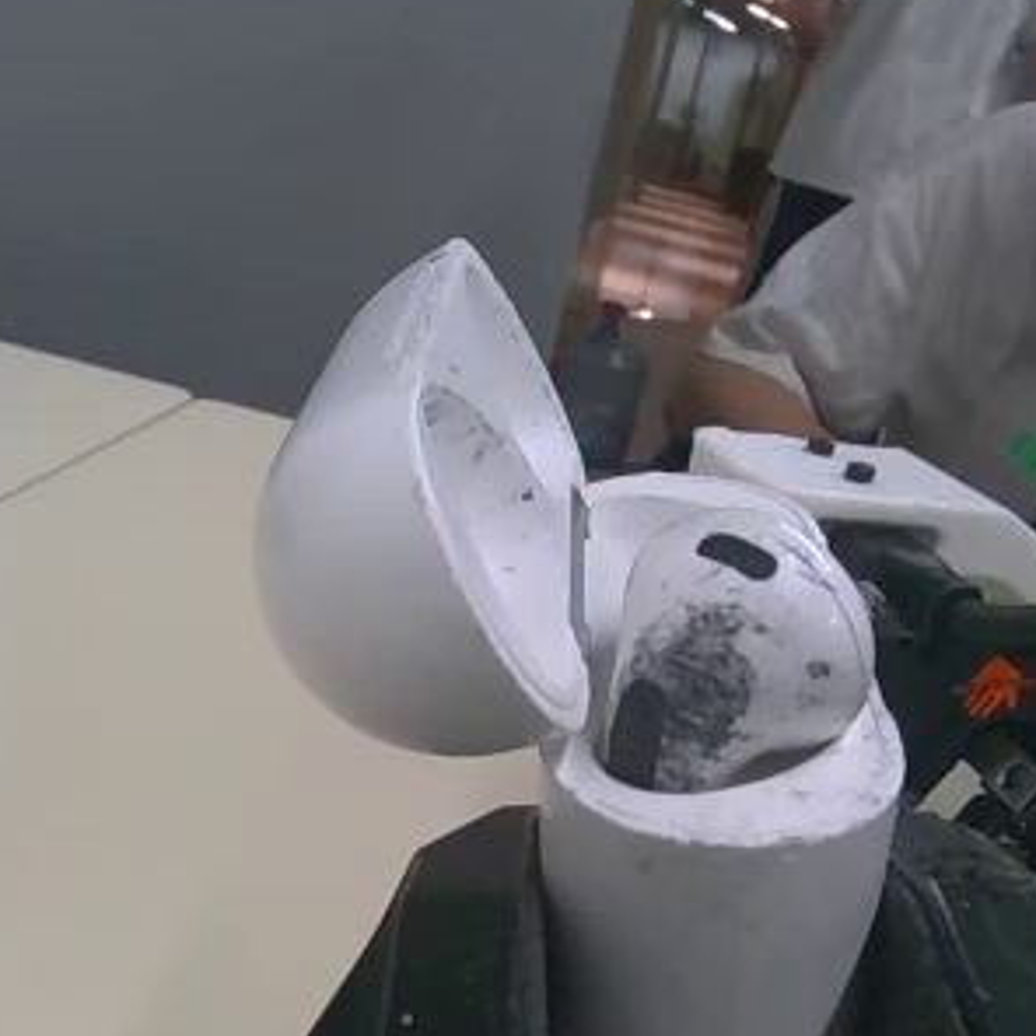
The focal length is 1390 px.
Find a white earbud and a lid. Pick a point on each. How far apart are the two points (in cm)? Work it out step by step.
White earbud: pixel (743, 649), depth: about 7.2 cm
Lid: pixel (425, 491), depth: about 6.7 cm
Offset in the image plane: about 1.8 cm
Depth offset = 7.2 - 6.7 = 0.5 cm
Distance = sqrt(offset in the image plane^2 + depth offset^2) = sqrt(1.8^2 + 0.5^2) = 1.9 cm
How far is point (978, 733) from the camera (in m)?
0.27
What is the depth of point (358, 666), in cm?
7.2
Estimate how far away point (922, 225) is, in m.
0.89
